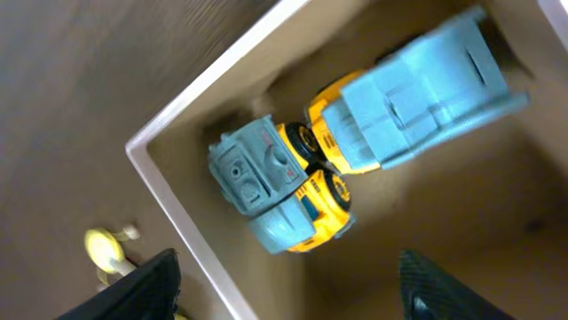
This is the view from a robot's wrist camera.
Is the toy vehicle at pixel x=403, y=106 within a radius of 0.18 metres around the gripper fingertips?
yes
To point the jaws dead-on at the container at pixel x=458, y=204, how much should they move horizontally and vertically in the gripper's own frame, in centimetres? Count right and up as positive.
(12.5, -4.3)
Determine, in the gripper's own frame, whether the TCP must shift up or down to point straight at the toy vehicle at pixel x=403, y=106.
up
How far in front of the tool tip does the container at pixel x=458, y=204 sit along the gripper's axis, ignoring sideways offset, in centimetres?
10.1
